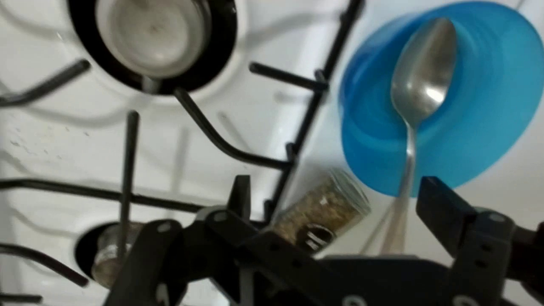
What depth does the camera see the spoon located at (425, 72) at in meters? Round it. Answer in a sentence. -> The estimated depth of the spoon located at (425, 72) from the camera is 0.20 metres.
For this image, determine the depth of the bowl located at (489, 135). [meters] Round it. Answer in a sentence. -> The distance from the camera to the bowl located at (489, 135) is 0.22 metres.
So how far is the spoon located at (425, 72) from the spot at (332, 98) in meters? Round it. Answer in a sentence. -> Measured point to point, the spoon located at (425, 72) and the spot at (332, 98) are 0.06 metres apart.
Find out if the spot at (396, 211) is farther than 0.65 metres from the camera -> No
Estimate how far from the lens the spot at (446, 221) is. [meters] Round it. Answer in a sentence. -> The distance from the camera to the spot at (446, 221) comes out to 0.13 metres.
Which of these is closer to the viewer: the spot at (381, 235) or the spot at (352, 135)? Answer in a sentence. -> Checking the spot at (381, 235) against the spot at (352, 135), the one with less depth is the spot at (352, 135).
